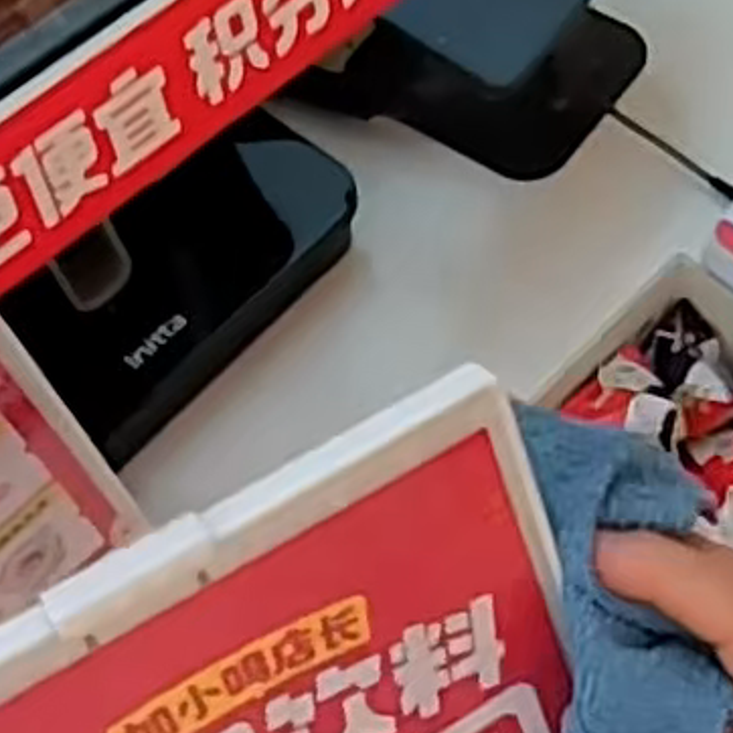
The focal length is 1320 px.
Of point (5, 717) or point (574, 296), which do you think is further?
point (574, 296)

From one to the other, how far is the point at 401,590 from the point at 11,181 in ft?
0.578

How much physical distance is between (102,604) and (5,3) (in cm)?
20.0

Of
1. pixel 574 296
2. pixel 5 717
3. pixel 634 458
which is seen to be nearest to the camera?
pixel 5 717

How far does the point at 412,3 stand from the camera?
0.564 m

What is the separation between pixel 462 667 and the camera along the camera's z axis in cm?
27.1

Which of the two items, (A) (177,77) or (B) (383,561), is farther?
(A) (177,77)

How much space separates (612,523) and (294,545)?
72 millimetres

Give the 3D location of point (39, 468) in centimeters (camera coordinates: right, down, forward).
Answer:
(-13.0, 4.1, 53.6)

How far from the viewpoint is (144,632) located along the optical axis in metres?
0.237

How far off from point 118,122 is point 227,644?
185 millimetres

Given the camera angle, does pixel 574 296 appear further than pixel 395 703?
Yes

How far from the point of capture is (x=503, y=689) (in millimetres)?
279

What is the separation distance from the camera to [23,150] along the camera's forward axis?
1.199ft

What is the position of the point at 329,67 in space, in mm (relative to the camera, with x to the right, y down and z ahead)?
(-22, -176, 777)

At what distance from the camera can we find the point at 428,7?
0.567 m

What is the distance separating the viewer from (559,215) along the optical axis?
1.032 m

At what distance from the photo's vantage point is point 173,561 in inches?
9.18

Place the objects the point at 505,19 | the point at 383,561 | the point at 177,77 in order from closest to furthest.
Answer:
the point at 383,561 → the point at 177,77 → the point at 505,19

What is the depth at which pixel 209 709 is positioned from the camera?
248 millimetres

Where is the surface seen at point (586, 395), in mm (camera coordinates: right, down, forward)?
(114, 15, 683)

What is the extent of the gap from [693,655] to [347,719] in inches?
2.84

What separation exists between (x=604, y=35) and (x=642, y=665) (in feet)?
1.732
